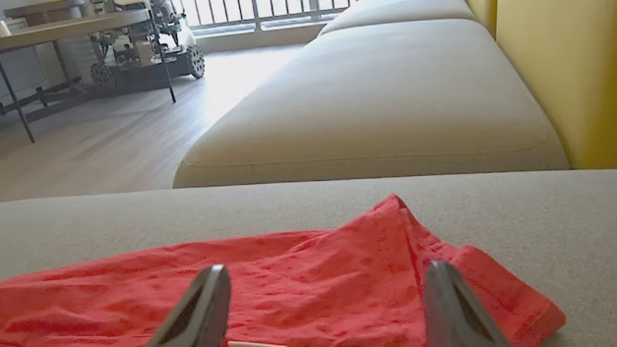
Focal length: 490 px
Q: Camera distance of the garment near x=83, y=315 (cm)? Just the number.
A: 28
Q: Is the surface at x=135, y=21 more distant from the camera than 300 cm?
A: No.
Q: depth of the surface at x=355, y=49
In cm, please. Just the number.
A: 126
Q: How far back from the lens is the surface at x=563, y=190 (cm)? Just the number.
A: 39
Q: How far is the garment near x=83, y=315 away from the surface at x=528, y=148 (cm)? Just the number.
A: 56
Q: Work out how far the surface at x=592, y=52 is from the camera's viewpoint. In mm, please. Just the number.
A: 601
